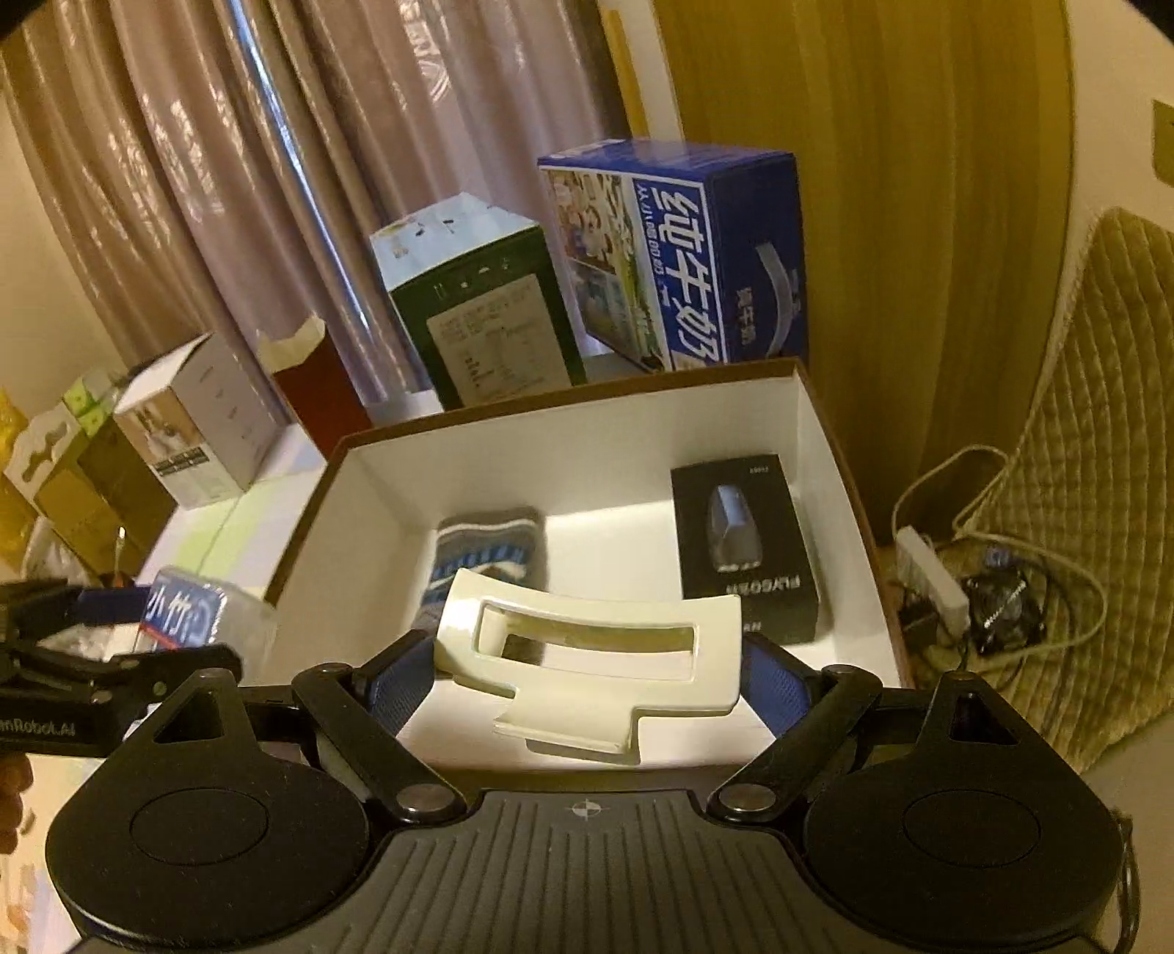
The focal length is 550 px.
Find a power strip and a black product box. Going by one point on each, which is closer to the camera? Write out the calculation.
Power strip: at (919, 568), depth ≈ 58.8 cm
Black product box: at (739, 538), depth ≈ 33.1 cm
Compare the depths: 33.1 < 58.8
Closer to the camera: black product box
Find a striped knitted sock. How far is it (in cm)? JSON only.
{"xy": [495, 544], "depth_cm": 40.2}
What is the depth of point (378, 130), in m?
1.033
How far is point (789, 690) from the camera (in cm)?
10.2
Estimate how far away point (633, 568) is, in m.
0.394
